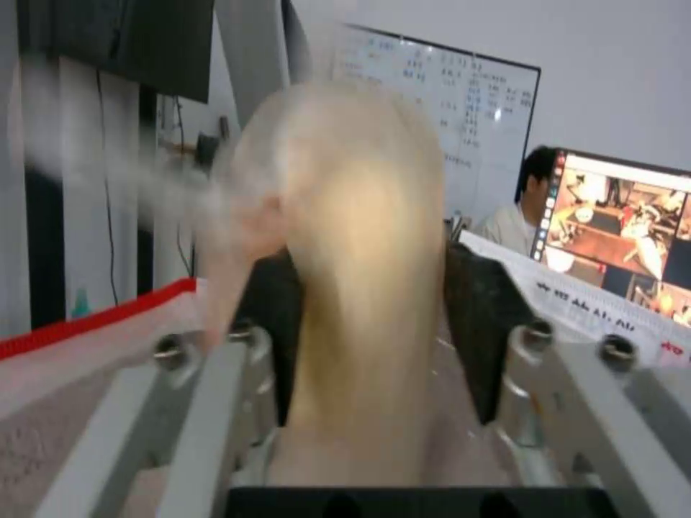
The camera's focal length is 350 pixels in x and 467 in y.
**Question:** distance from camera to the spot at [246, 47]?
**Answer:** Maybe 1.521 metres.

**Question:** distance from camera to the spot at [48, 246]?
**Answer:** Maybe 0.740 metres.

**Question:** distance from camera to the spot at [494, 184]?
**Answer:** Maybe 2.913 metres.

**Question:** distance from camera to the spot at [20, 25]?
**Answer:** Maybe 0.657 metres.

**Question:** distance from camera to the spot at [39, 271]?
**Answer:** Maybe 0.735 metres.

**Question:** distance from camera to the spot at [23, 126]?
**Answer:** Maybe 0.682 metres.

